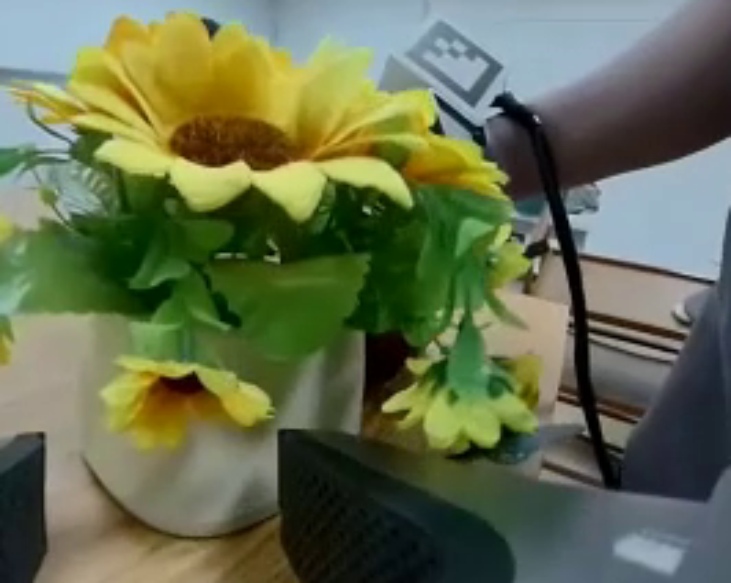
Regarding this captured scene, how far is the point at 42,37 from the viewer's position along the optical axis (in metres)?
2.04

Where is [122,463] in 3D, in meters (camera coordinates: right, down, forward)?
(-0.079, 0.065, 0.125)

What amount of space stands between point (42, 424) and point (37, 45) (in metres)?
3.41

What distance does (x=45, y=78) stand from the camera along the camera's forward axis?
2186 mm

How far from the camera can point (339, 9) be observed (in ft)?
12.56

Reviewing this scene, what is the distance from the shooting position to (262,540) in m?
0.14

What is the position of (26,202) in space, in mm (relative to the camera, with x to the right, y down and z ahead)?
(-695, -182, 654)

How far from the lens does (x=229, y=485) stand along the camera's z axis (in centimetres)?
13.1

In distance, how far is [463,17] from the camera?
11.500 ft

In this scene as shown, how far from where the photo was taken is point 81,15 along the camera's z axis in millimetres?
2252

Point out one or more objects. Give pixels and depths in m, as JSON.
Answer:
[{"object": "white pot", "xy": [190, 466], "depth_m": 0.124}]

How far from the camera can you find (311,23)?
12.977 ft
